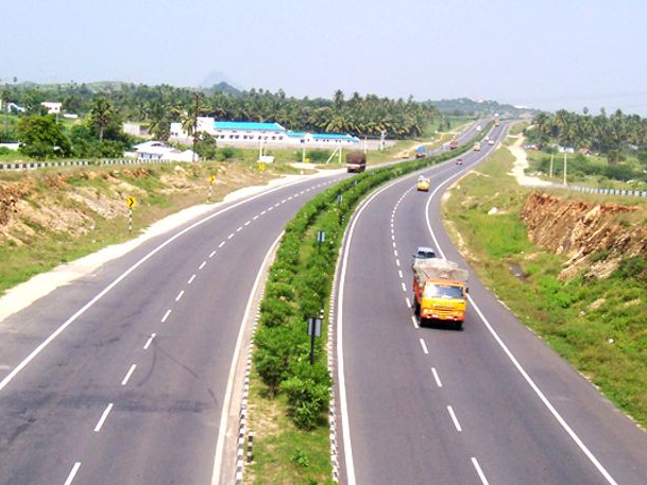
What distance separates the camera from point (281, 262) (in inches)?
1602

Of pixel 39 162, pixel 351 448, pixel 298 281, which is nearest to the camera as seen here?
pixel 351 448

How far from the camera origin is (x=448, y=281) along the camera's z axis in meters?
34.3

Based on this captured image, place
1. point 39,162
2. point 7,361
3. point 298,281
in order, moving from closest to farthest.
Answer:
point 7,361 → point 298,281 → point 39,162

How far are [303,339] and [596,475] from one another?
1093 centimetres

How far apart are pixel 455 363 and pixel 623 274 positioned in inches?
547

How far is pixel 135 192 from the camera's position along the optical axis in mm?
69116

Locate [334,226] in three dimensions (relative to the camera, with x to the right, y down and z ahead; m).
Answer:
(0.74, -1.11, 55.56)

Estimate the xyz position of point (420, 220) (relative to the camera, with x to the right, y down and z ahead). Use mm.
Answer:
(8642, -1993, 71168)

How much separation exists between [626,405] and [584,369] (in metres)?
4.08

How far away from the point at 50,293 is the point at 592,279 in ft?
87.5

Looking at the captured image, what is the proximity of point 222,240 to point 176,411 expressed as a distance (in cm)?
3231

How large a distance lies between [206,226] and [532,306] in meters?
29.0

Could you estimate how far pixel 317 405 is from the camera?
2199 cm

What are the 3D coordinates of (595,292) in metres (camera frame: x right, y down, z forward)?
(13.25, 2.43, 38.64)

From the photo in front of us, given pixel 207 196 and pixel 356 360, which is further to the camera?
pixel 207 196

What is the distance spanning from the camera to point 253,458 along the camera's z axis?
1957 centimetres

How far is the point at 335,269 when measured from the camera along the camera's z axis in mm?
46995

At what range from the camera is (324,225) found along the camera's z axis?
179ft

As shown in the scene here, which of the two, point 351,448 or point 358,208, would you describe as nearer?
point 351,448

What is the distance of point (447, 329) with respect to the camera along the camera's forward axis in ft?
113

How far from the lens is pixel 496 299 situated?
41.5 m
